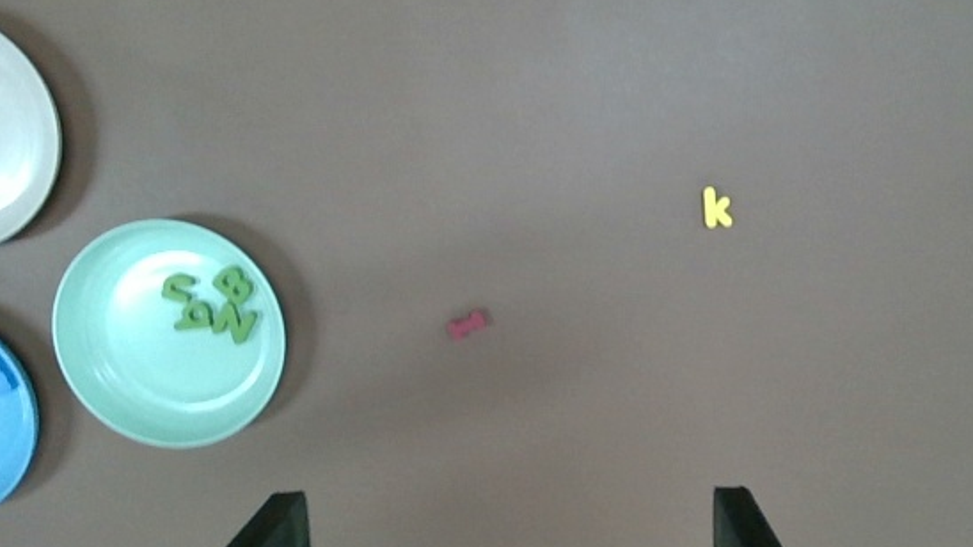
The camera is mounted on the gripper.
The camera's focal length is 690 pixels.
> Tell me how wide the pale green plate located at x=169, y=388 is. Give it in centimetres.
19.4
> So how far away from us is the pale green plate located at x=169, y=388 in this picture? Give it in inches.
24.0
